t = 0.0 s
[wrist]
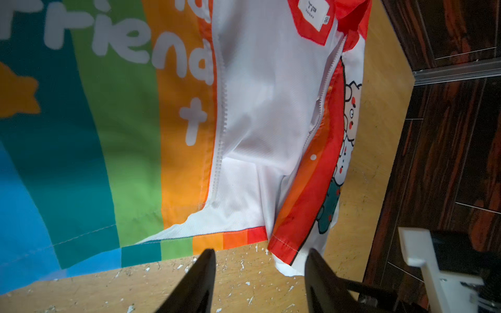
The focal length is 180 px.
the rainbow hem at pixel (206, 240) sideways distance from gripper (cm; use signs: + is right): -6.1
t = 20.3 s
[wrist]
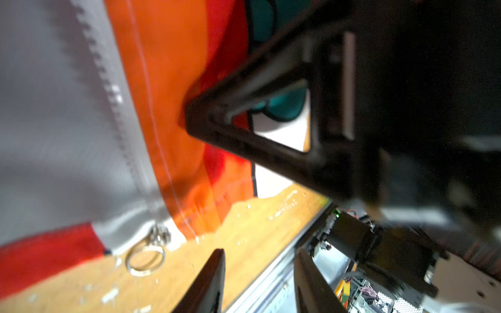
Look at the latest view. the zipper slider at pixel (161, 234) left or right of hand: left
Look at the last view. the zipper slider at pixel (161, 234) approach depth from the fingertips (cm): 1.9
